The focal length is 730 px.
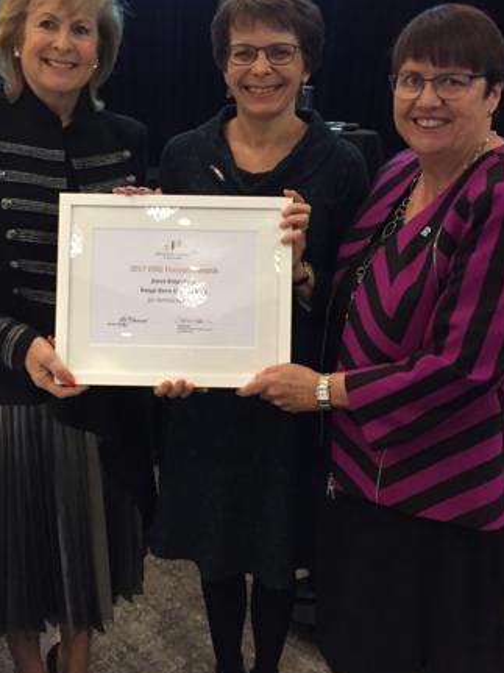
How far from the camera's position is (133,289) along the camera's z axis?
124 cm

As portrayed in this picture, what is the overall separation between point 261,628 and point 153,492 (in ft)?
1.21

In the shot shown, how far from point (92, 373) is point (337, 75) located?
9.77 ft

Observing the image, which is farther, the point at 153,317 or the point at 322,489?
the point at 322,489

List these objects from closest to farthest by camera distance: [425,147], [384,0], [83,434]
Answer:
[425,147] < [83,434] < [384,0]

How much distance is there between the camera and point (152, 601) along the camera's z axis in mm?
2218

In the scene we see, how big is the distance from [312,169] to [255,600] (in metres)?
0.92

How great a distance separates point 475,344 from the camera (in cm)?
107

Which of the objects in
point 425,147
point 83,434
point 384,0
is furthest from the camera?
point 384,0

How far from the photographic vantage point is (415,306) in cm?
114

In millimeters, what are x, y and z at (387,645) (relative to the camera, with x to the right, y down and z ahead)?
(228, 522, 1282)

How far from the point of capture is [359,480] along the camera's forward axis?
1250 millimetres

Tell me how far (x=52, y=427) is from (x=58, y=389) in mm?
200

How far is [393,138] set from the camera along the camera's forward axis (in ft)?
11.6

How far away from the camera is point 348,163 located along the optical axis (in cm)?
138

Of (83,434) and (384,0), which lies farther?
(384,0)

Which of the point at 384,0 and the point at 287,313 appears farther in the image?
the point at 384,0

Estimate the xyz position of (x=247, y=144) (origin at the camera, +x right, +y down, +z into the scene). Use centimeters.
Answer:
(-1, -37, 139)

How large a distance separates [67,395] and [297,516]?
524mm

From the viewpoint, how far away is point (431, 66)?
1097 millimetres

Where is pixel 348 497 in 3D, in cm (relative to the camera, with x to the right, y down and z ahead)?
(17, 28, 129)

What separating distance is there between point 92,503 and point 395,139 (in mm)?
2647

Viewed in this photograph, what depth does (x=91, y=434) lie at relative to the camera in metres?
1.43
